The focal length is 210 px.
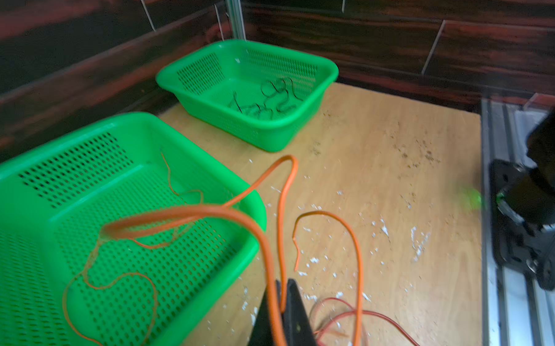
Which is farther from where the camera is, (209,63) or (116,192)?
(209,63)

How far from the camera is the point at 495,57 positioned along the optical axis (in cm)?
43.2

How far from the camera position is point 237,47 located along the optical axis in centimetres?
57.0

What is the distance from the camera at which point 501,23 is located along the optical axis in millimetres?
398

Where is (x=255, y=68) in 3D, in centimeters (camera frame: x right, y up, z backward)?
(-5.9, 27.3, -57.9)

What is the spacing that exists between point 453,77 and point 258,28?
55.2 cm

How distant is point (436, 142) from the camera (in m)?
0.419

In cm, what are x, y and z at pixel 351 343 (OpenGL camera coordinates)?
(8.2, -17.9, -23.1)

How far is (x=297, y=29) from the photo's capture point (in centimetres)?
60.1

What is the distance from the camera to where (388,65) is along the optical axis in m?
0.541

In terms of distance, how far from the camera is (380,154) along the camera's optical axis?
410mm

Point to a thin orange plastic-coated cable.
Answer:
[280,225]

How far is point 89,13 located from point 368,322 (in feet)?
2.151

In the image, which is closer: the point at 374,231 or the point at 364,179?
the point at 374,231

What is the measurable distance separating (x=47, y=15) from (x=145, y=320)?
18.90 inches

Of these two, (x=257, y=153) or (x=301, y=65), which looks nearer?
(x=257, y=153)

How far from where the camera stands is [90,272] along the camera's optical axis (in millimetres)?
286

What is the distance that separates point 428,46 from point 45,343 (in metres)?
0.779
